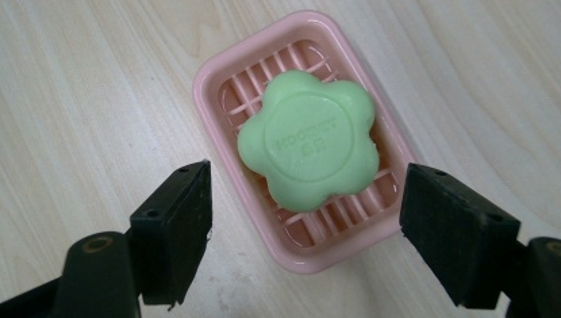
**Question:** If you stretched a string from the spot at (81, 249) straight to the spot at (537, 30), how long would it be? Tell me briefly.
**Answer:** Looks like 24 centimeters.

**Question:** How much distance separates the camera from the green soap? Tell me briefly.
**Answer:** The depth is 13 centimeters.

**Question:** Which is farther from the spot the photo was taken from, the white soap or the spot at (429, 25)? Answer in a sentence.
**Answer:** I'd need a view that shows the white soap, and this one doesn't.

